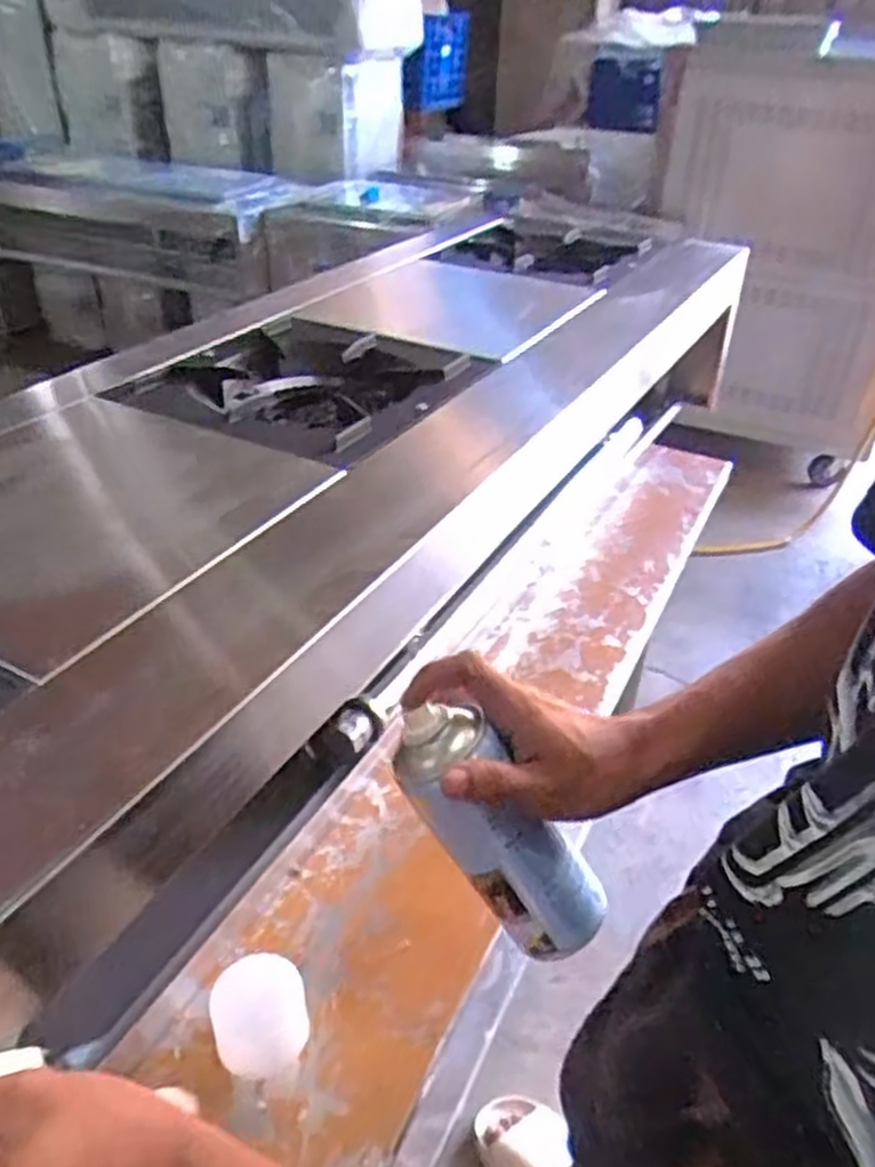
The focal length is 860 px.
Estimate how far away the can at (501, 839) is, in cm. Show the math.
Opposite edges: (414, 710), (579, 950)
Physical size ~ 17.1 cm
Size in pixels = sqrt((579 - 414)**2 + (950 - 710)**2) = 291 px
Distance = focal length * physical size / size in pixels = 860 * 17.1 / 291 = 50.5 cm
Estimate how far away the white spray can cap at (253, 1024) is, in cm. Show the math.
Opposite edges: (260, 952), (260, 1081)
Physical size ~ 9.2 cm
Size in pixels = 1081 - 952 = 129 px
Distance = focal length * physical size / size in pixels = 860 * 9.2 / 129 = 61.3 cm
